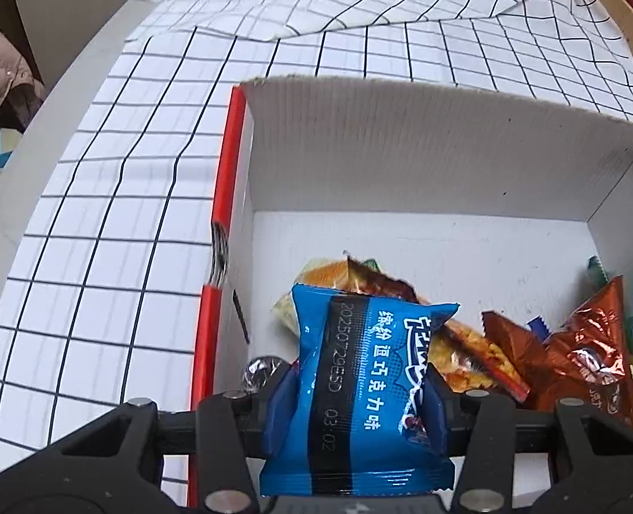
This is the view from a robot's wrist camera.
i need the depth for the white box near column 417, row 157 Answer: 261 millimeters
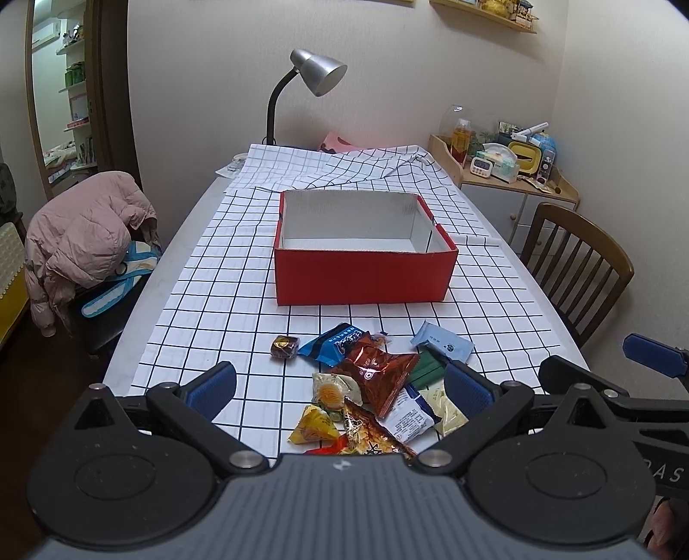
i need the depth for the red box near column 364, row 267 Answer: 469 millimeters
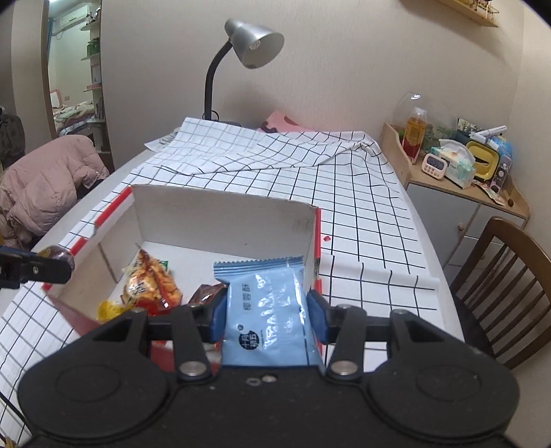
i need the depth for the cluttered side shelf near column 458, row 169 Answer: 621 millimeters
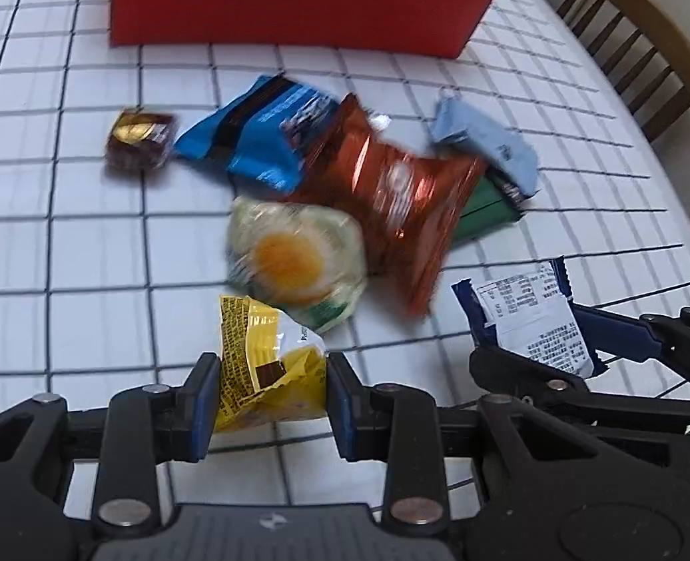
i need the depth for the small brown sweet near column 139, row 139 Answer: 215 millimeters
